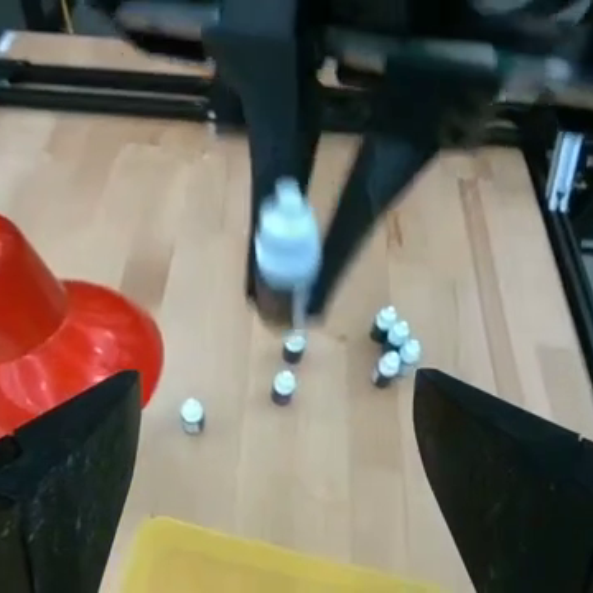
1. What distance lies between the red desk lamp @ [15, 313] and the tips of the gripper? In m, please.
Roughly 0.199m
